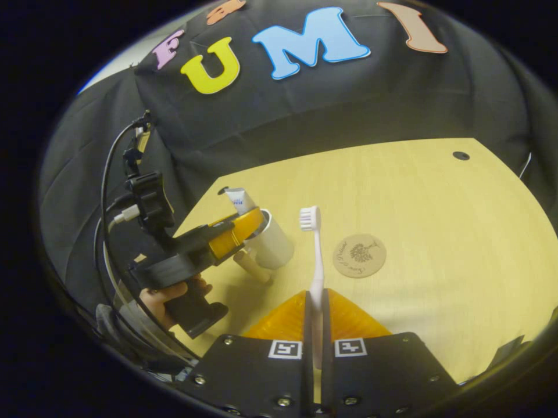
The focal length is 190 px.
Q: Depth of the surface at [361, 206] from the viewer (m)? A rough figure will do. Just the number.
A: 0.36
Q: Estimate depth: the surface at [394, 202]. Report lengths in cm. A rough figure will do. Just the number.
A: 33
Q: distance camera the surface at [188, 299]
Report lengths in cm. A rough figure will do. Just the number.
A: 17
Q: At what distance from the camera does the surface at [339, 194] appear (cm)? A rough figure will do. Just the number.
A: 43
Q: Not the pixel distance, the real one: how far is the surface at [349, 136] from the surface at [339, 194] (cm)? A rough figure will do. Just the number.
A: 30
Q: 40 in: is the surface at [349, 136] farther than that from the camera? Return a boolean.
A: false
